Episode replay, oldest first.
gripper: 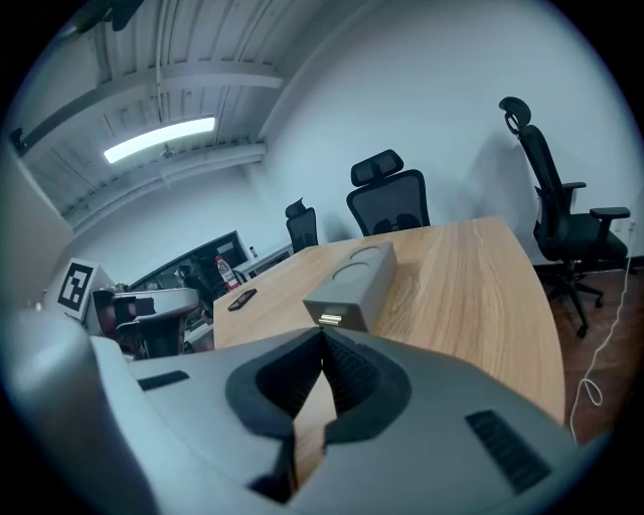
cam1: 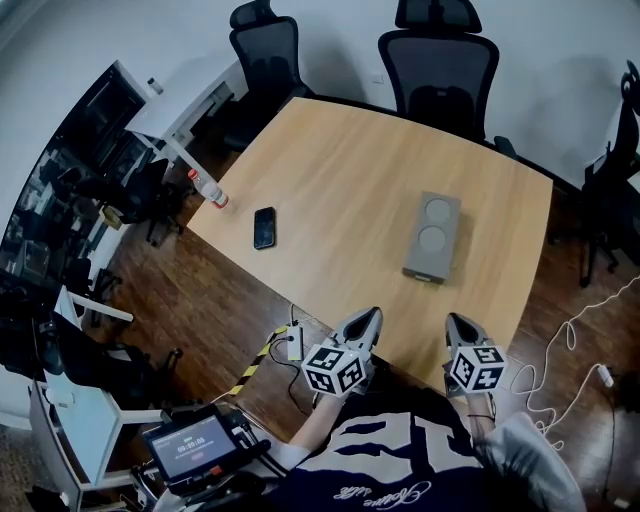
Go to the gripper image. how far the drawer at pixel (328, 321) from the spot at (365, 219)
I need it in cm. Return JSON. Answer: {"value_cm": 89}
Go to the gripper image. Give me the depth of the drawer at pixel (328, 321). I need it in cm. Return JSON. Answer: {"value_cm": 24}
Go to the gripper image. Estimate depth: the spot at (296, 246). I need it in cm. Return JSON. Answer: {"value_cm": 184}
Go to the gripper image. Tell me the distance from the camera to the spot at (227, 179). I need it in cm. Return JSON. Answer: {"value_cm": 241}
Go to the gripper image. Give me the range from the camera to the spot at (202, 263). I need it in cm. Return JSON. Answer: {"value_cm": 225}
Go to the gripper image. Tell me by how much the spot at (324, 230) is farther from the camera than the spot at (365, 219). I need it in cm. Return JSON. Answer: {"value_cm": 113}
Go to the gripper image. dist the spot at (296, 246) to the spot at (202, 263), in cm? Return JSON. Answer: {"value_cm": 183}
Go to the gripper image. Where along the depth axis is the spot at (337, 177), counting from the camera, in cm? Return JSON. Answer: {"value_cm": 160}
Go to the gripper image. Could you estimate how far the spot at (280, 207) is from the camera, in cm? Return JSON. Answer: {"value_cm": 266}
